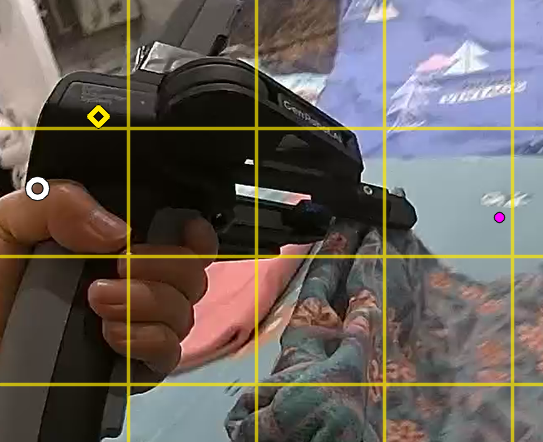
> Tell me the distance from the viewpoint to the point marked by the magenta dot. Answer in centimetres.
41.3 cm
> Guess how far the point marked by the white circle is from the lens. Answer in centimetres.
15.8 cm
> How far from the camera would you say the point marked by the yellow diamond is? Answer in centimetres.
15.0 cm
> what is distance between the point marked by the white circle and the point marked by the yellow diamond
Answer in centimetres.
3.2 cm
